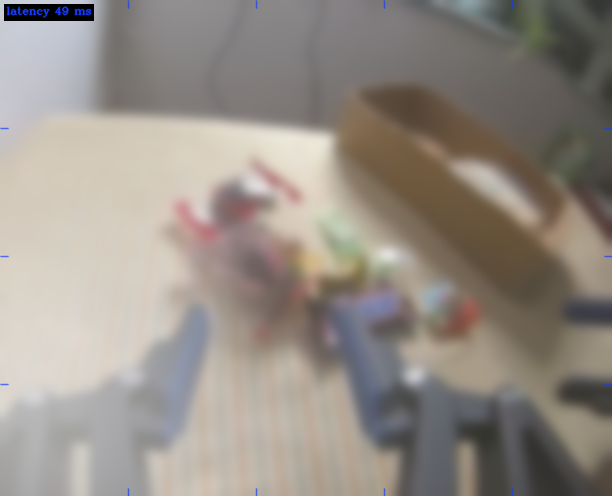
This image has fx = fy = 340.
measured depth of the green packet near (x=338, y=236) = 26.1 centimeters
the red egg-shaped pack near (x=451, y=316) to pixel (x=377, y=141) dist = 17.7 centimeters
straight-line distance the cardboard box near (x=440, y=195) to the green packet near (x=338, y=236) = 10.5 centimeters
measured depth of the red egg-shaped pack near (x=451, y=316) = 22.4 centimeters
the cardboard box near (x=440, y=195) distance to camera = 28.3 centimeters
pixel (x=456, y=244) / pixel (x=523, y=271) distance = 7.0 centimeters
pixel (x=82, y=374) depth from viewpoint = 14.5 centimeters
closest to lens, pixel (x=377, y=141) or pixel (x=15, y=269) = Pixel (x=15, y=269)
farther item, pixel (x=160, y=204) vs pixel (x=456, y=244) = Pixel (x=456, y=244)
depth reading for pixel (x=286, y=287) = 19.2 centimeters
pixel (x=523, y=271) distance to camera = 24.9 centimeters
